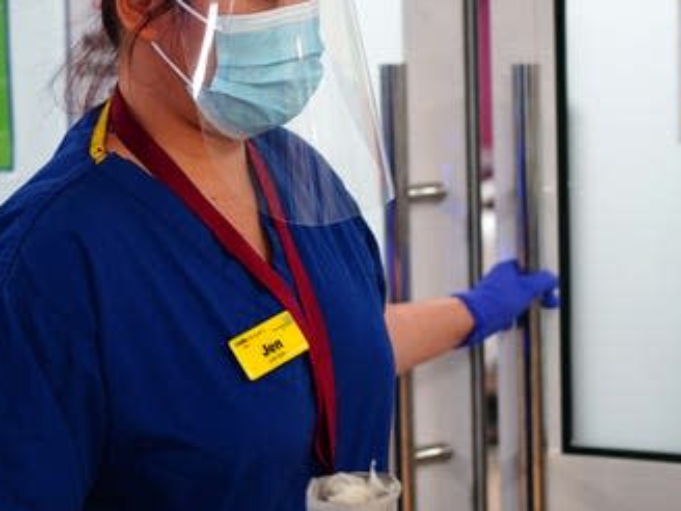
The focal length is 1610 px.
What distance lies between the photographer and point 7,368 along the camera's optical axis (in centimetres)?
144

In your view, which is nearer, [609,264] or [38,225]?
[38,225]

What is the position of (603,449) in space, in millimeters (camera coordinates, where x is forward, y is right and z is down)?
(2143, 350, 258)

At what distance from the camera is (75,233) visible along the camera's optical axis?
149 cm

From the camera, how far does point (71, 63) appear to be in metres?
1.69

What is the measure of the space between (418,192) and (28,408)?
0.83 metres

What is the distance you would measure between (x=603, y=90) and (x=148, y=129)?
2.34ft

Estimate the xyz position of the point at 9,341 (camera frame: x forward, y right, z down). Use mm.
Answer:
(1444, -296, 77)

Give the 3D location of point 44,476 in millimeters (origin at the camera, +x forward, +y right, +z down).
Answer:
(1439, -263, 196)

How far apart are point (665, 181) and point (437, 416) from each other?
45 cm

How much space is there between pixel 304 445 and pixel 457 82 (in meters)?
0.73

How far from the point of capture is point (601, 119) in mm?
2080

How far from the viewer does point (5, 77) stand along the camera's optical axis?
2393 millimetres

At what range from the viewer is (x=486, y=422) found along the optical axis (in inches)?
87.5

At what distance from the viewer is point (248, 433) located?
151 centimetres

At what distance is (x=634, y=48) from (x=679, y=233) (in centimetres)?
24

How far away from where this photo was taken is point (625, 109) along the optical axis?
2064 millimetres

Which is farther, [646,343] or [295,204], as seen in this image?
[646,343]

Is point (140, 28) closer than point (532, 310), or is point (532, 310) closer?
point (140, 28)

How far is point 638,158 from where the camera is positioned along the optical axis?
6.79 feet

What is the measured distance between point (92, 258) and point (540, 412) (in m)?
0.82
